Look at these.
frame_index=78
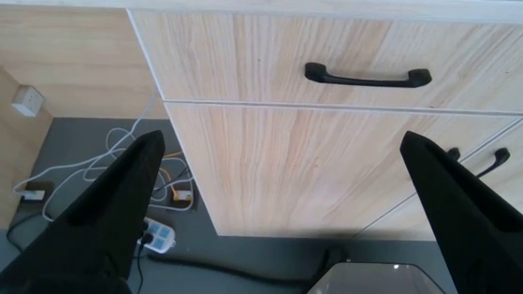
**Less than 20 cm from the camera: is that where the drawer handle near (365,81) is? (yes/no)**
No.

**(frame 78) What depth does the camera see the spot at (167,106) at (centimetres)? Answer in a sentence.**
The camera sees the spot at (167,106) at a depth of 37.5 cm.

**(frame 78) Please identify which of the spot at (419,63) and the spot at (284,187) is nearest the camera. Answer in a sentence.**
Of the spot at (419,63) and the spot at (284,187), nearest the camera position is the spot at (419,63).

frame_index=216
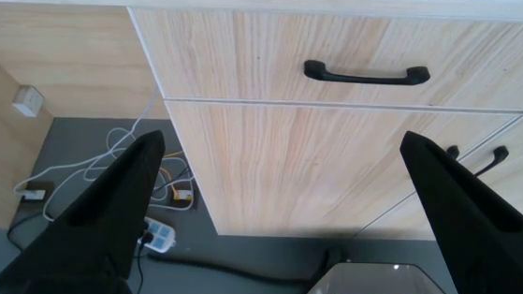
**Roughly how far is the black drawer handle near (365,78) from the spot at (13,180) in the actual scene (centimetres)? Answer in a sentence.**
distance from the black drawer handle near (365,78) to the spot at (13,180) is roughly 111.3 cm

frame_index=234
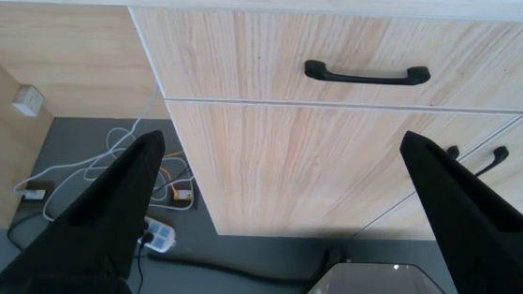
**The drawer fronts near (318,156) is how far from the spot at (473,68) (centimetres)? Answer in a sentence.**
The distance from the spot at (473,68) to the drawer fronts near (318,156) is 23.5 cm.

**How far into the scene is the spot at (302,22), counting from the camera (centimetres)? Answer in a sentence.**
From the viewpoint of this photo, the spot at (302,22) is 27.2 cm away.

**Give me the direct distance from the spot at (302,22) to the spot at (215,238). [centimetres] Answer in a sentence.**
Taking depth into account, the spot at (302,22) and the spot at (215,238) are 82.7 cm apart.

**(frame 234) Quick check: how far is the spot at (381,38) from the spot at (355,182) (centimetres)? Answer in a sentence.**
Taking depth into account, the spot at (381,38) and the spot at (355,182) are 34.6 cm apart.

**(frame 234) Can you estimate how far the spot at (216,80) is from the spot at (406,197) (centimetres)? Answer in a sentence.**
Measured in 3D, the distance from the spot at (406,197) to the spot at (216,80) is 49.4 cm.

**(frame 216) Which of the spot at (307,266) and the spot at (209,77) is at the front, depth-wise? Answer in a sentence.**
Of the spot at (307,266) and the spot at (209,77), the one in front from the camera's view is the spot at (209,77).

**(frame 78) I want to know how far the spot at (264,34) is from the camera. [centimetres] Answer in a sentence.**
The spot at (264,34) appears at a camera distance of 27.9 cm.

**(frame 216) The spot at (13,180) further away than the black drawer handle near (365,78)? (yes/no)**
Yes.

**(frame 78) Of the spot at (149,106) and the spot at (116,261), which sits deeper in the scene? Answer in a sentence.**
Of the spot at (149,106) and the spot at (116,261), the more distant from the viewpoint is the spot at (149,106).

